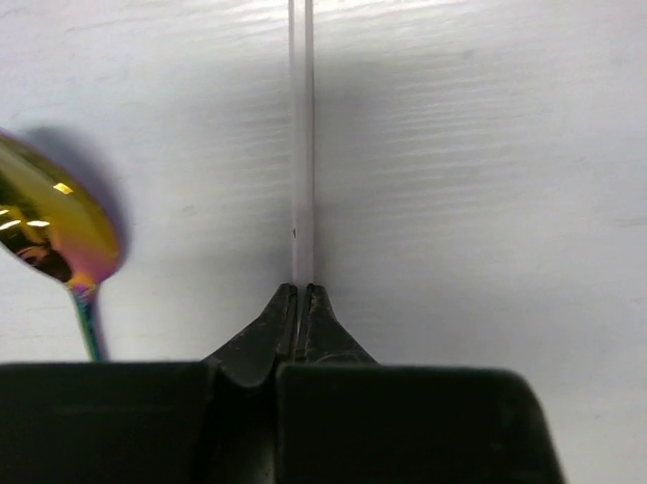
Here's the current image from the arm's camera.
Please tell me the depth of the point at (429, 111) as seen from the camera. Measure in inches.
roughly 4.5 in
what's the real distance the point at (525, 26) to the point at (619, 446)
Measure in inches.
roughly 6.9 in
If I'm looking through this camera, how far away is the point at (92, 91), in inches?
roughly 4.5 in
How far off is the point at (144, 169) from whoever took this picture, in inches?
roughly 4.9 in
